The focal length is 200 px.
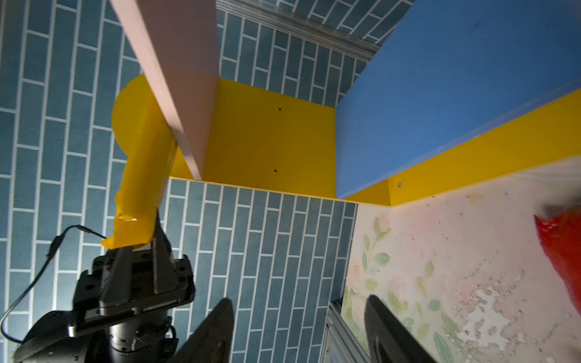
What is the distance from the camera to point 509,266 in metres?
0.26

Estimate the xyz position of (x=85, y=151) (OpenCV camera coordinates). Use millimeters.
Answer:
(-461, -80, 452)

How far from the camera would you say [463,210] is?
318 millimetres

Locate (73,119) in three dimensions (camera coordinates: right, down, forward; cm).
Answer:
(-47.7, -14.3, 44.2)

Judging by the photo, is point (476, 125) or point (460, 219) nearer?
point (476, 125)

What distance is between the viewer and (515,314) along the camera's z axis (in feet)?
0.81

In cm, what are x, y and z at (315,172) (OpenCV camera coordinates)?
(4.1, -3.2, 41.3)

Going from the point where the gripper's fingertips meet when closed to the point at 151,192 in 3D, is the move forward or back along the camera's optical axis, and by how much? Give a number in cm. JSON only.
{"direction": "forward", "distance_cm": 8.8}

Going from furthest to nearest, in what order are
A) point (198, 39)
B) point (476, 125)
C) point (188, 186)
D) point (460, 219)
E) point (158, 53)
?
1. point (188, 186)
2. point (460, 219)
3. point (198, 39)
4. point (476, 125)
5. point (158, 53)

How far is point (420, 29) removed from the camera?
0.841ft

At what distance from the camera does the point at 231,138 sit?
0.38m

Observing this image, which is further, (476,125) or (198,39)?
(198,39)

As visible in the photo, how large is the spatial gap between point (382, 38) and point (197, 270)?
77.3cm

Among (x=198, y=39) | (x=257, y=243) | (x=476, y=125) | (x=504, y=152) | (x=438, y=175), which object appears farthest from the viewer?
(x=257, y=243)

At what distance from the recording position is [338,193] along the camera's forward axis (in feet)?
1.34

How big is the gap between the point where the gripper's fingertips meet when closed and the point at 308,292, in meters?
0.60

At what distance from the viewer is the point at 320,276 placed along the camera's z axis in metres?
0.65

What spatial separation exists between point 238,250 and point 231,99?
14.31 inches

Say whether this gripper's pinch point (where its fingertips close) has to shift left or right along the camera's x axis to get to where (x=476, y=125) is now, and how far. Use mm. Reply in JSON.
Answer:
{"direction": "right", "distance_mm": 162}

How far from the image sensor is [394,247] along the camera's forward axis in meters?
0.44

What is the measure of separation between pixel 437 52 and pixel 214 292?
648 millimetres

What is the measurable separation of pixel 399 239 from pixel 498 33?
343 mm

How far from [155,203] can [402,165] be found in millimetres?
275

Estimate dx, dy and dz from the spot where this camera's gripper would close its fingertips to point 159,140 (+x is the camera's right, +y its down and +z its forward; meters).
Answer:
(-0.127, -0.093, 0.099)

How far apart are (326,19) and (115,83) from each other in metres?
0.52

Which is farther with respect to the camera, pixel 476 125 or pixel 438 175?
pixel 438 175

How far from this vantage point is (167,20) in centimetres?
13.7
